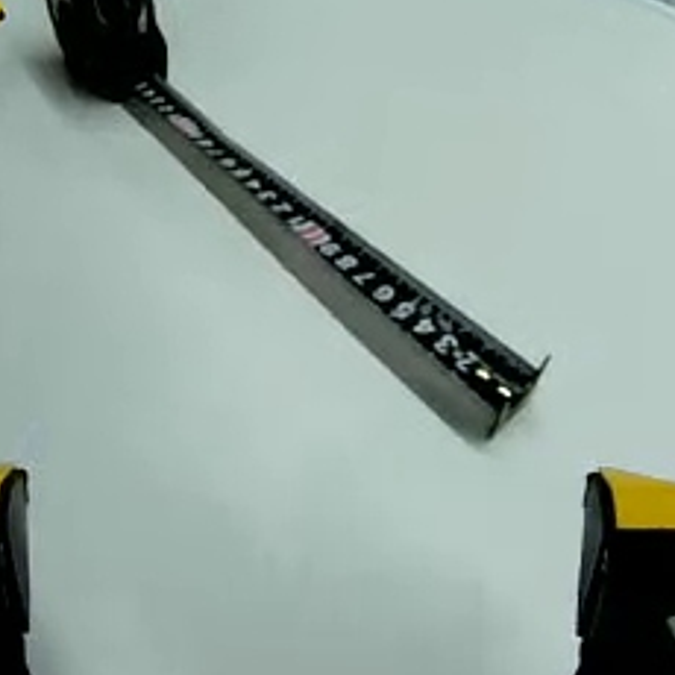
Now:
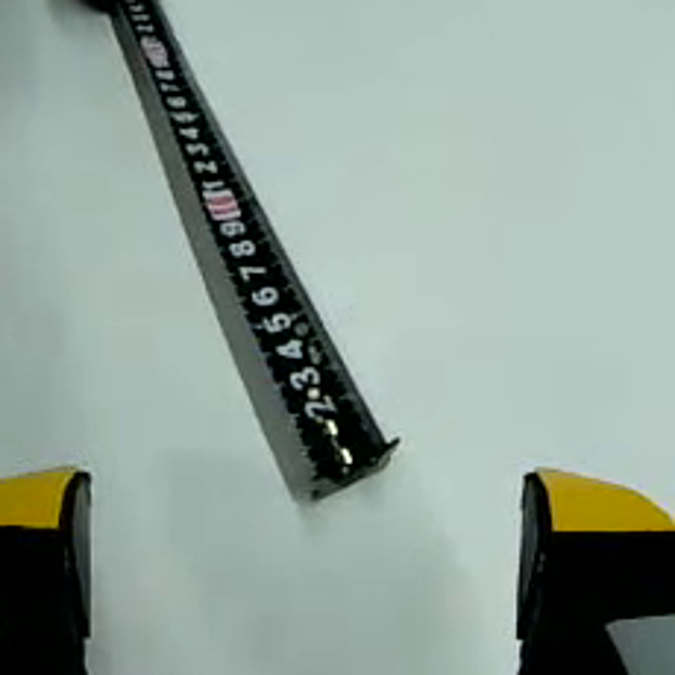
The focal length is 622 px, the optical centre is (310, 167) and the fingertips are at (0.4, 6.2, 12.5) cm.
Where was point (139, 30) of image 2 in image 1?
[161, 111]
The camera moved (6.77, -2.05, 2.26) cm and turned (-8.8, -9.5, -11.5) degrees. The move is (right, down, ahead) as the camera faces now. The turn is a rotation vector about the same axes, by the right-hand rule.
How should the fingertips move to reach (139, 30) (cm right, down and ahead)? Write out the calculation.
Same point in image 1: (161, 111)
Lens distortion: small
Corrected for the turn = (161, 111) rotated by (8.8, 9.5, 11.5) degrees = (287, -3)
Shift in x = 287 − 139 = 148 px
Pixels from centre = 287 − 310 = -23 px
Depth = (focal length × move right − pixels from centre × move ahead) ÷ shift = (622 × 6.77 − (-23) × 2.26) ÷ 148 = (4210.94 − (-51.98)) ÷ 148 = 4262.92 ÷ 148 = 28.8 cm
Right of the camera ≈ -8.3 cm
Down from the camera ≈ -6.6 cm
From the fingertips = (right, down, depth) − fingertips = (-8.3, -6.6, 28.8) − (0.4, 6.2, 12.5) = (-8.7, -12.8, 16.3) cm
Between the fingers? no
